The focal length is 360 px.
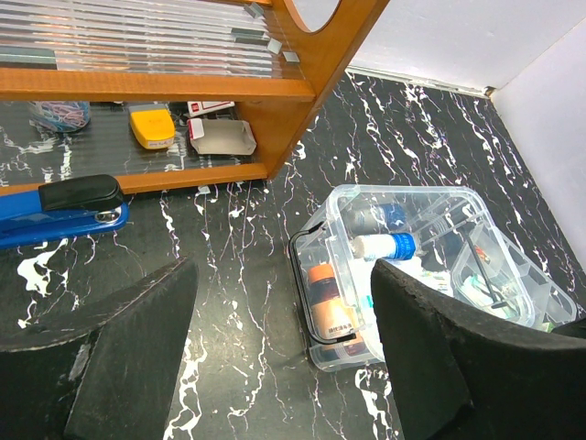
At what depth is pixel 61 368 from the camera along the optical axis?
0.062 metres

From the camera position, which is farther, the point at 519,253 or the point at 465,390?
the point at 519,253

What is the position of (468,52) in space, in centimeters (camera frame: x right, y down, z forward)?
(36.6, -34.1, 71.4)

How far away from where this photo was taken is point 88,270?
33.9 centimetres

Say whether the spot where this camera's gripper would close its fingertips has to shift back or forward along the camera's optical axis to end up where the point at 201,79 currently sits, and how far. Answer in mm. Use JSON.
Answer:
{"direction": "forward", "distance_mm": 142}

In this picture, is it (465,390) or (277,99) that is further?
(277,99)

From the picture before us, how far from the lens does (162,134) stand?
40.3 cm

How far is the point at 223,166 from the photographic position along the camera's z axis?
1.395 ft

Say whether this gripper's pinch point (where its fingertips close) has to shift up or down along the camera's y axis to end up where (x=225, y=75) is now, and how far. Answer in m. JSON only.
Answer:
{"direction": "up", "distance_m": 0.143}

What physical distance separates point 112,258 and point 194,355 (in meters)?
0.124

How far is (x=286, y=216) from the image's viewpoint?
454mm

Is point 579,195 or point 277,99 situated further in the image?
point 579,195

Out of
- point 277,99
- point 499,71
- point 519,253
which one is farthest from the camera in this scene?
point 499,71

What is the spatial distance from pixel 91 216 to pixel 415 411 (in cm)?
34.7

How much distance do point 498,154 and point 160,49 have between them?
2.231 feet

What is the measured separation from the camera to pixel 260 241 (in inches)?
16.72

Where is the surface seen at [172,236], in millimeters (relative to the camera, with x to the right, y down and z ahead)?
(-122, 16, 386)

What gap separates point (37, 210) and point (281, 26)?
11.38 inches

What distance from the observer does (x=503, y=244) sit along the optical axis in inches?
15.72

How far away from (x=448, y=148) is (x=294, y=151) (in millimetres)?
327

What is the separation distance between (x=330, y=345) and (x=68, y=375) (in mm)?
305

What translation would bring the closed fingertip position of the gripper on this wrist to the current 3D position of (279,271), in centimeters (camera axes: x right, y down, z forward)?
(-0.6, 3.8, 26.7)

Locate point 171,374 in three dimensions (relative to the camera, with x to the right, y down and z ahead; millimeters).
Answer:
(-38, 51, 119)

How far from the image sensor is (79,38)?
10.62 inches

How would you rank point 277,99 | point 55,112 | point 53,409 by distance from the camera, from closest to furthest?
point 53,409, point 277,99, point 55,112

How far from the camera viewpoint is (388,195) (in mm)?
377

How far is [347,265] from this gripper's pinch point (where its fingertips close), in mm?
165
